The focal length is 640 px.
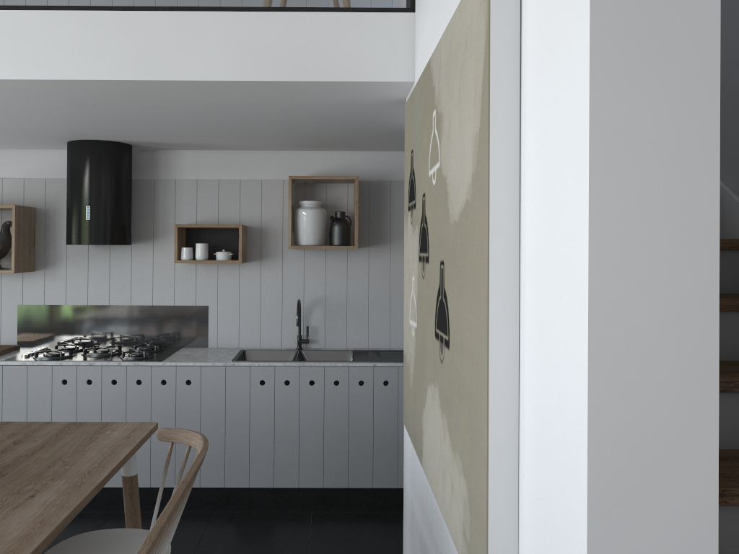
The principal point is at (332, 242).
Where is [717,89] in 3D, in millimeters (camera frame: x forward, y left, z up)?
(853, -514, 206)

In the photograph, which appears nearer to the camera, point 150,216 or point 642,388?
point 642,388

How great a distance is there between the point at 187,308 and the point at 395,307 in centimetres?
147

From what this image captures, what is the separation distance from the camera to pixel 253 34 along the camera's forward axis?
262cm

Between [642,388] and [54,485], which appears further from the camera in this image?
[54,485]

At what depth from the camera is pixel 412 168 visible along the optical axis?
2.22 meters

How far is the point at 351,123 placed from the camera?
3.53m

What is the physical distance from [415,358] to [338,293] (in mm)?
2412

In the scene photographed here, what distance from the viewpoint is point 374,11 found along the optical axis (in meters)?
2.62

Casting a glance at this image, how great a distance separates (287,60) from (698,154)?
6.55 ft

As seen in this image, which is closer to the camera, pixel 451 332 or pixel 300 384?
pixel 451 332

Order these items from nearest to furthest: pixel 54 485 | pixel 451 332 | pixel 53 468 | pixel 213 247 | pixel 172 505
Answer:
pixel 451 332, pixel 172 505, pixel 54 485, pixel 53 468, pixel 213 247

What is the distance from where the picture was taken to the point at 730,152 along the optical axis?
97.4 inches

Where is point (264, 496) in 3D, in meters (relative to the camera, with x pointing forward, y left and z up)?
(3.94, 0.42, -1.57)

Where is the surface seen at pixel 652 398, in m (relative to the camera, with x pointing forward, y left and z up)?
(0.85, -0.43, -0.21)

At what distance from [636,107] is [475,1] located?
1.72ft

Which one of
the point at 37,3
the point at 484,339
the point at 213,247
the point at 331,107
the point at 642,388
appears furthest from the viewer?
the point at 213,247

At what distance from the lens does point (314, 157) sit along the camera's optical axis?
14.9 ft

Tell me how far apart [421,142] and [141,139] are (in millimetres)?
2587

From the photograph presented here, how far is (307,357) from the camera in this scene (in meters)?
4.39

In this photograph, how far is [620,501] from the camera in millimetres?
849

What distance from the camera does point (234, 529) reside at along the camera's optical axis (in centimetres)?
362

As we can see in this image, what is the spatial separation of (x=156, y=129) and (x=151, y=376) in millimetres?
1504
